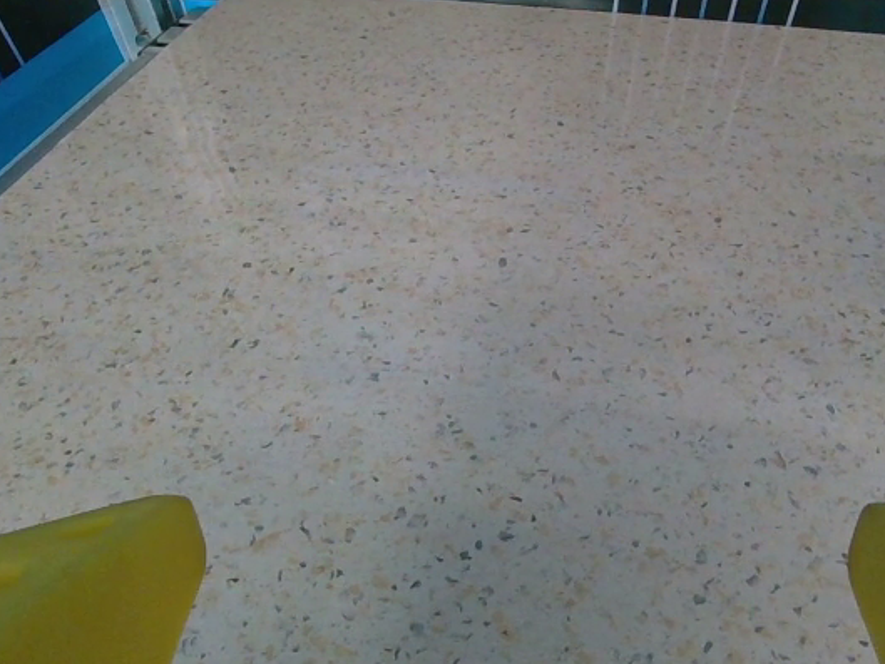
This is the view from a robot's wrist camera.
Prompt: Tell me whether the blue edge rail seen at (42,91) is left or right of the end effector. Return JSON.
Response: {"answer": "left"}

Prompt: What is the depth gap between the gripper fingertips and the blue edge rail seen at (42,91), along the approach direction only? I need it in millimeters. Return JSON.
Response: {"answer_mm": 325}

